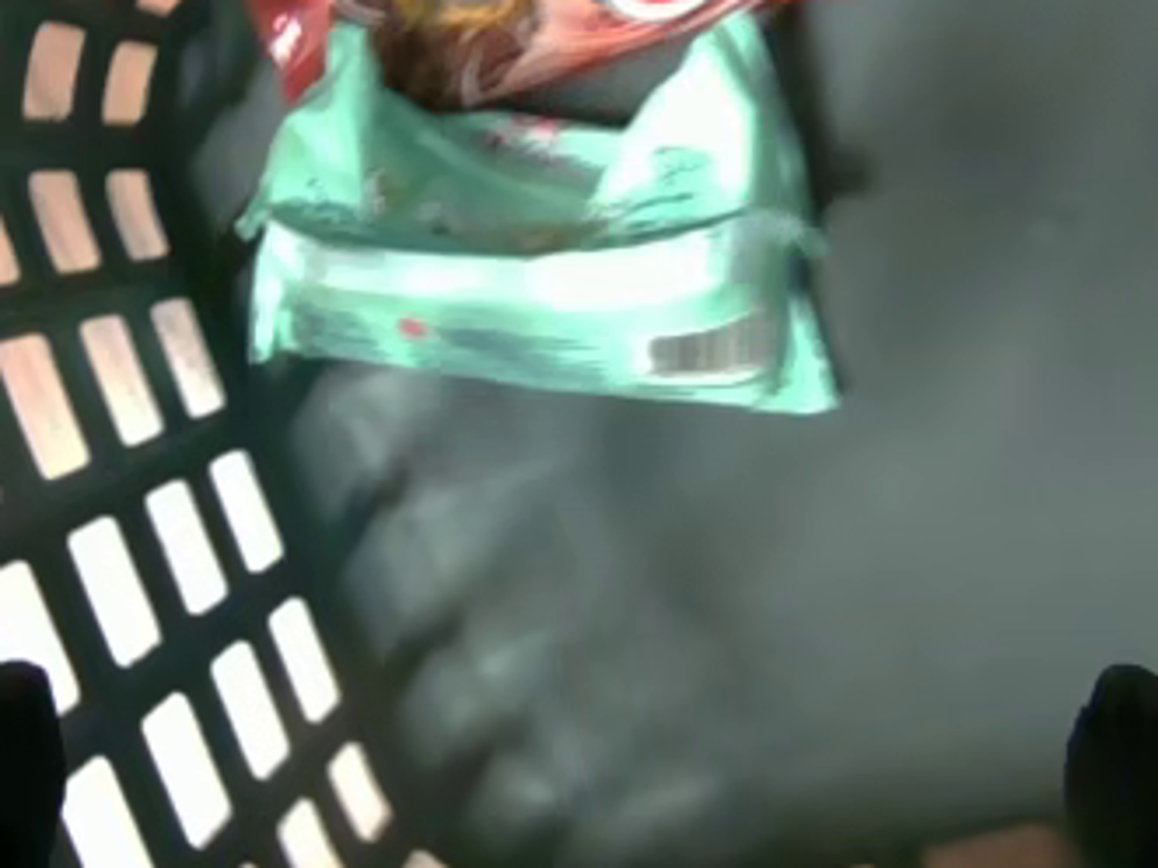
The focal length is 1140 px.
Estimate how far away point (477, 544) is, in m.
0.267
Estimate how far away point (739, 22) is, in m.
0.222
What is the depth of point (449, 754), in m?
0.272
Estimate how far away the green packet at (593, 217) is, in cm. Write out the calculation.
Real size ≈ 11.7 cm
Edge pixels: (239, 224), (816, 214)
Apparent size = √((816 − 239)² + (224 − 214)²) = 577 px
Distance from the camera = focal length × real size ÷ apparent size = 1140 × 11.7 ÷ 577 = 23.1 cm
